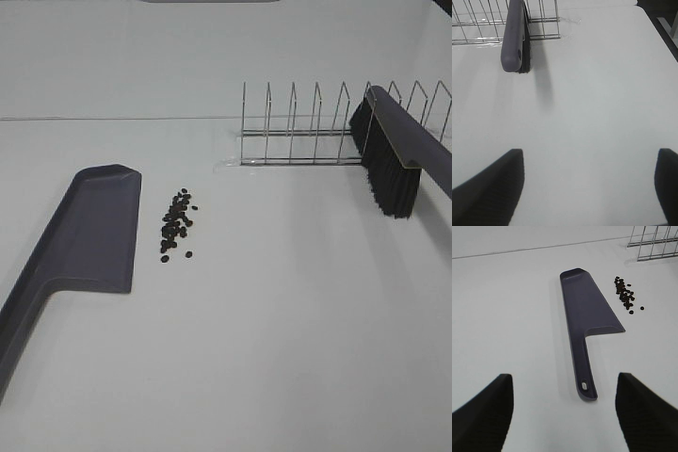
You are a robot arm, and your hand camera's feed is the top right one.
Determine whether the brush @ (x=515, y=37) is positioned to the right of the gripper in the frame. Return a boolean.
False
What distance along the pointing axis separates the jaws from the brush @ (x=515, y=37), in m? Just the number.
0.279
